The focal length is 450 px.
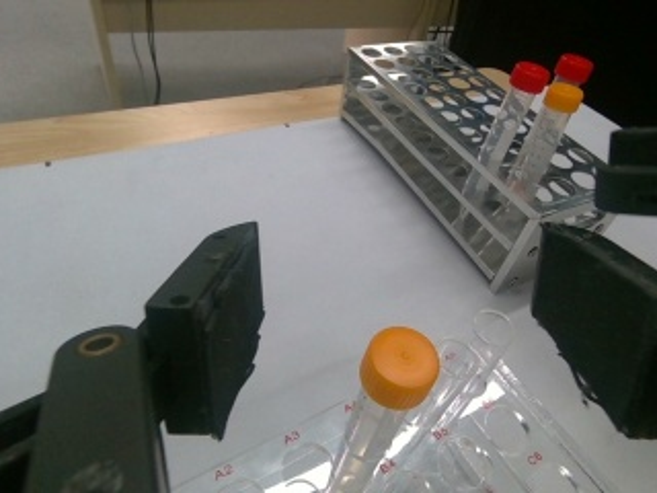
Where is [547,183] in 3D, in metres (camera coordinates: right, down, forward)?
(0.142, -0.041, 0.282)

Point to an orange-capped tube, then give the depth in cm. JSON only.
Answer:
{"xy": [401, 364], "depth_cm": 11.9}

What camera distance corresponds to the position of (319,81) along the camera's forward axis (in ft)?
7.035

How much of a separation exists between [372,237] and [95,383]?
28.3cm

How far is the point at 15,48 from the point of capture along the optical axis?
78.05 inches

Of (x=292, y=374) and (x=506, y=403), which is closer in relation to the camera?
(x=506, y=403)

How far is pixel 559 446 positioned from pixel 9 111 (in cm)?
199.0

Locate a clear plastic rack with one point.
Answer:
[518, 440]

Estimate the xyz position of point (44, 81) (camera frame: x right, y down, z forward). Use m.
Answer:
(-1.121, -0.654, 1.813)

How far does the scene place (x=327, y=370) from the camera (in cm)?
25.1

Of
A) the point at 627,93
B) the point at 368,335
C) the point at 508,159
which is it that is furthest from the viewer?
the point at 627,93

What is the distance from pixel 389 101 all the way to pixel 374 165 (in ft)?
0.186

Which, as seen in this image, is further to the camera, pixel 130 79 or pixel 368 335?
pixel 130 79

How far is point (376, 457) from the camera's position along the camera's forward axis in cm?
14.8

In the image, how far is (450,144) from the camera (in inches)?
12.22

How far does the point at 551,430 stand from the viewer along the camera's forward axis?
0.163 meters

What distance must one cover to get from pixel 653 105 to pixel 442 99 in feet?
3.130

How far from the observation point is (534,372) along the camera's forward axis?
265 millimetres

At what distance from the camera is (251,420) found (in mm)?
226
